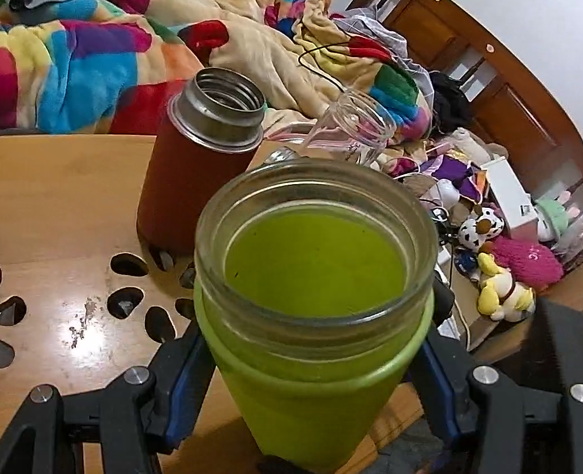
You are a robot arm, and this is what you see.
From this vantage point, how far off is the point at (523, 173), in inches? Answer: 40.5
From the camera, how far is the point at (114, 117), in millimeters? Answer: 414
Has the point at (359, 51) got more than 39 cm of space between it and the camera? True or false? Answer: True
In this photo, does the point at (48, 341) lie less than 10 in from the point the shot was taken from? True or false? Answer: True
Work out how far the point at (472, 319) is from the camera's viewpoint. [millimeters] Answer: 758
